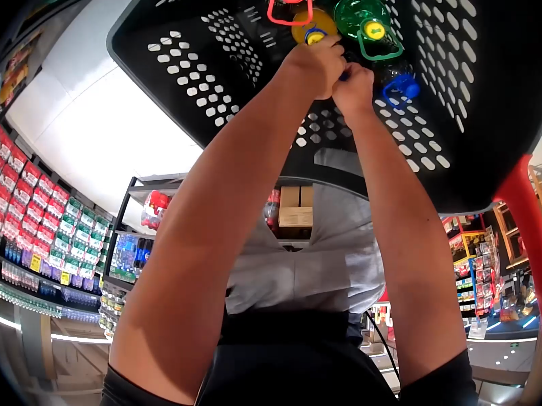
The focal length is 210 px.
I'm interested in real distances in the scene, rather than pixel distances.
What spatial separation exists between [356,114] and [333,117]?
129 mm

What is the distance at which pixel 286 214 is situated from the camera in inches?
39.90

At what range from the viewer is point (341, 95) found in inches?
10.58

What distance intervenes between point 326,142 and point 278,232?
0.775 m

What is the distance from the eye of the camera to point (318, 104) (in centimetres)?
42.7

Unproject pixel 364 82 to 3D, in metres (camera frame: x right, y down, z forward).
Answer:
(0.139, -0.185, 0.253)

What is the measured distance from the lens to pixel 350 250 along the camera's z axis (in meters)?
0.340

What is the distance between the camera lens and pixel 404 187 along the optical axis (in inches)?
7.43

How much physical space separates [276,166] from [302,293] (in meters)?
0.251

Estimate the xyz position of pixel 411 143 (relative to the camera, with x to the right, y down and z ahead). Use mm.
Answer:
(227, -98, 275)

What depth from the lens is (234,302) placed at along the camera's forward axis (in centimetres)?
37.9

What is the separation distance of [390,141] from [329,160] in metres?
0.257

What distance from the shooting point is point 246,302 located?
1.226 feet

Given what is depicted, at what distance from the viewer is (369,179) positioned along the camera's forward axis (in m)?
0.237

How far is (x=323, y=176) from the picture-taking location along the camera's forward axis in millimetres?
363

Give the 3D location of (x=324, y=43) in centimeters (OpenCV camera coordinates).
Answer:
(7.3, -23.1, 22.8)

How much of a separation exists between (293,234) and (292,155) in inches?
30.11
